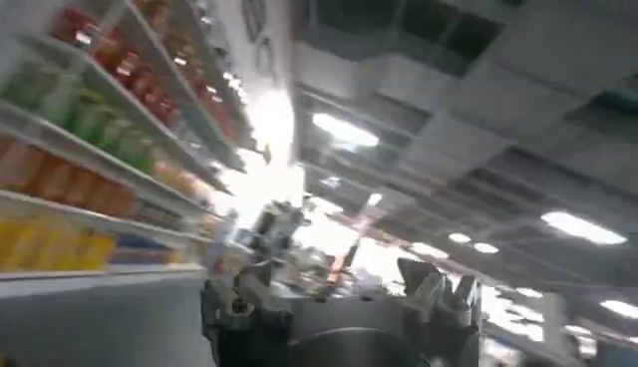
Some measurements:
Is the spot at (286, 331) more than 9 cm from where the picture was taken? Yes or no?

Yes.

